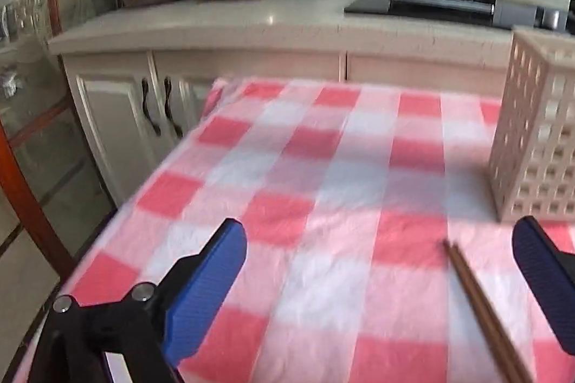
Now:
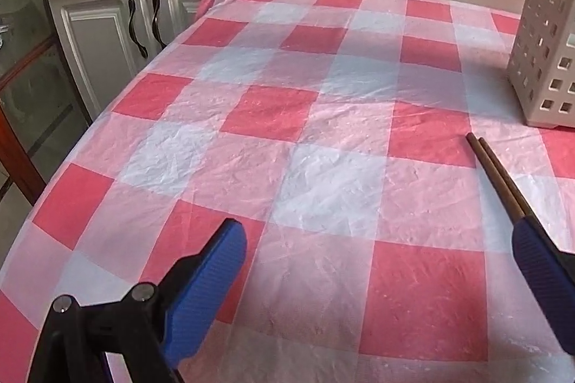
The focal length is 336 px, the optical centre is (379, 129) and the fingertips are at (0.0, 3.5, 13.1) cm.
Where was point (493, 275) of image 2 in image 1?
[453, 363]
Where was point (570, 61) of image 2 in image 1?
[535, 171]
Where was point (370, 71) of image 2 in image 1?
[361, 179]
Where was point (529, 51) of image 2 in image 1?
[503, 158]
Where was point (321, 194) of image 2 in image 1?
[315, 295]
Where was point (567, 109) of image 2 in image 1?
[536, 209]
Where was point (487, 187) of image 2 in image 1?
[456, 288]
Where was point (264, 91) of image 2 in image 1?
[267, 198]
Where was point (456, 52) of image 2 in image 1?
[441, 153]
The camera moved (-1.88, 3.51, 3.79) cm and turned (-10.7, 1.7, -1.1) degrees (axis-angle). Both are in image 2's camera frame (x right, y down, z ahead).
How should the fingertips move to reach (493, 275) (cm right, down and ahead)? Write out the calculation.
In image 1: (453, 363)
Lens distortion: large, but it mostly cancels out here
With the camera's turn undone = (453, 363) rotated by (10.7, -1.7, 1.1) degrees = (432, 280)
Disparity in x = 432 - 493 = -61 px
Pixels from centre = 432 - 379 = 53 px
Depth = (focal length * move right - pixels from centre * move ahead) / disparity = (336 * (-1.88) - 53 * 3.79) / (-61) = (-631.68 - 200.87) / (-61) = -832.55 / (-61) = 13.6 cm
Right of the camera: about 5.2 cm
Down from the camera: about 6.7 cm
From the fingertips = (right, down, depth) - fingertips = (5.2, 6.7, 13.6) - (0.0, 3.5, 13.1) = (5.2, 3.2, 0.5) cm
If I closed now, would that point be between the fingertips? no
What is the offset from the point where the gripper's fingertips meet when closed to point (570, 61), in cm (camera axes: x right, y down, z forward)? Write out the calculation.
In image 1: (535, 171)
Lens distortion: too large to triangulate
Depth: about 19.7 cm
Right of the camera: about 12.8 cm
Down from the camera: about -4.6 cm
From the fingertips = (right, down, depth) - fingertips = (12.8, -4.6, 19.7) - (0.0, 3.5, 13.1) = (12.8, -8.1, 6.6) cm
If I closed now, would that point be between the fingertips? no
